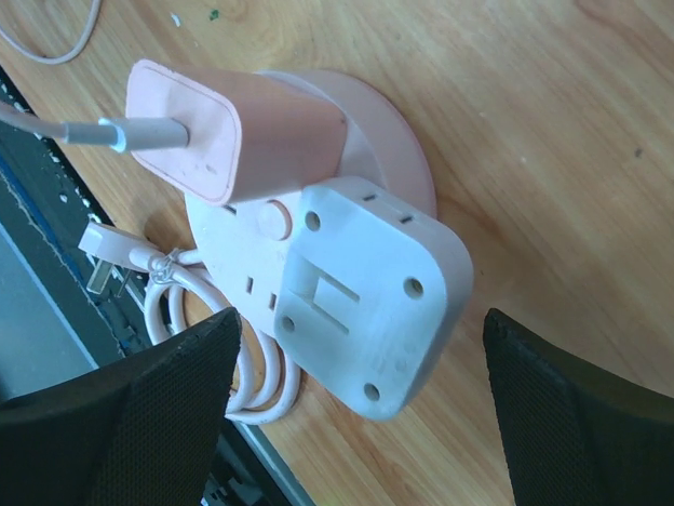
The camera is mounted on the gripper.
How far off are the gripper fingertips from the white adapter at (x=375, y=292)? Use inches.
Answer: Roughly 1 inch
